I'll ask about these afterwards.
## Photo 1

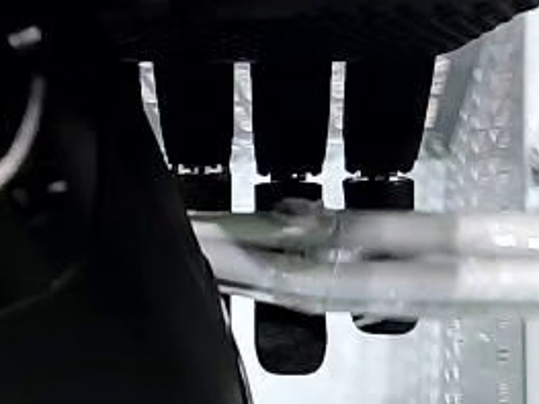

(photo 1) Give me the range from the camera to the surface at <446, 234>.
8.4 centimetres
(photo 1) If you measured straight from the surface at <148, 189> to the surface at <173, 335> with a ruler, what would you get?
1.6 centimetres
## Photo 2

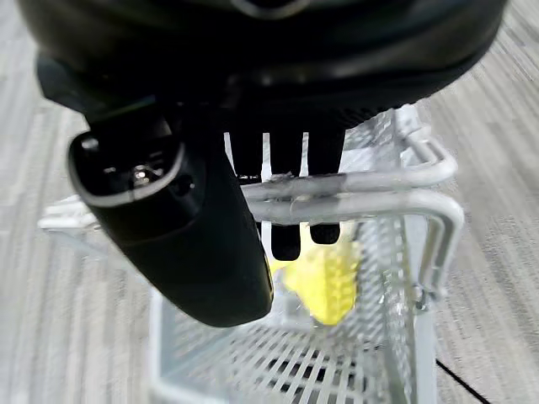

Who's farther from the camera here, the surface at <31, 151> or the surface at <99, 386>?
the surface at <31, 151>
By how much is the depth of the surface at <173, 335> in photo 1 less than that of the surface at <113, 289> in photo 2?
61.4 centimetres
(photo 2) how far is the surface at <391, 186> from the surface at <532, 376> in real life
71.8 centimetres
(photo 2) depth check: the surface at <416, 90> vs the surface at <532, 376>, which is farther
the surface at <532, 376>
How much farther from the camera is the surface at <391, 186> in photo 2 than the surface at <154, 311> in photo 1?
2.8 centimetres
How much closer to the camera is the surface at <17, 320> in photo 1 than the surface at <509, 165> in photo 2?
64.3 centimetres
